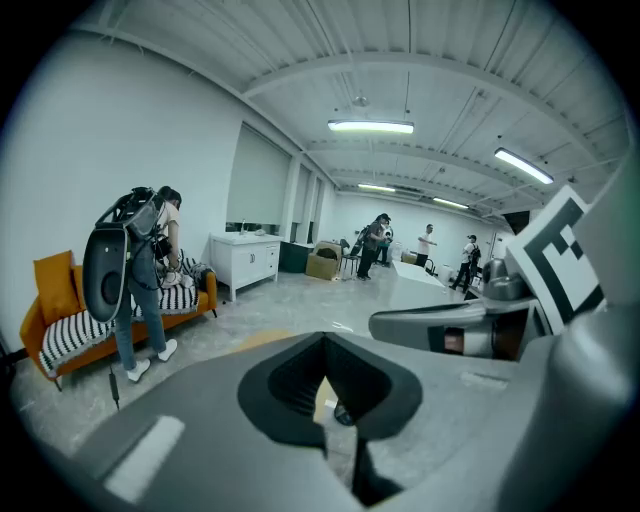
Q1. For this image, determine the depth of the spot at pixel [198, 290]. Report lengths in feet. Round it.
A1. Approx. 4 ft.

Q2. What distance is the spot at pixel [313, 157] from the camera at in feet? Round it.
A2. Approx. 11 ft.

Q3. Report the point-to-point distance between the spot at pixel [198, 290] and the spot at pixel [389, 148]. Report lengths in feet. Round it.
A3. Approx. 12 ft.

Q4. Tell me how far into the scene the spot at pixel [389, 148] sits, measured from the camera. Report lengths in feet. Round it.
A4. Approx. 8 ft.

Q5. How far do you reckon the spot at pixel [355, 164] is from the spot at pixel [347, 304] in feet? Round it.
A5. Approx. 12 ft.

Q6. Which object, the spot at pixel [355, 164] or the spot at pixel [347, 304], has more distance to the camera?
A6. The spot at pixel [355, 164].

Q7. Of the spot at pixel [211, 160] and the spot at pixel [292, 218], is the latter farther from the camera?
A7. Yes.

